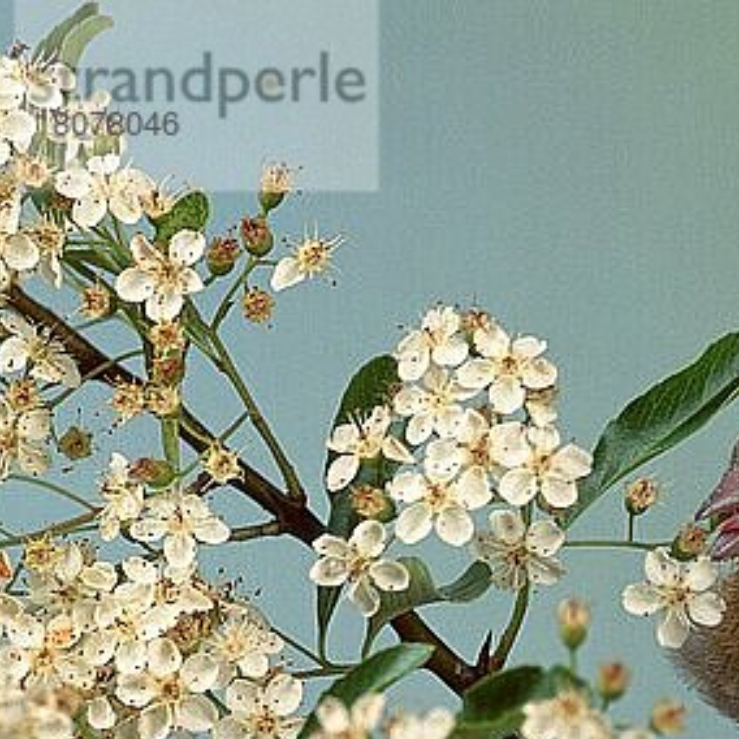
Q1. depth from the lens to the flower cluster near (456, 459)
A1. around 35.8 cm

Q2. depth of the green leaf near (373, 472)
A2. around 38.0 cm

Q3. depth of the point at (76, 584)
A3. around 35.9 cm

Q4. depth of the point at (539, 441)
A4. around 35.8 cm

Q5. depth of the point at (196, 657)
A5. around 35.5 cm

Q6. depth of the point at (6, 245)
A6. around 36.4 cm

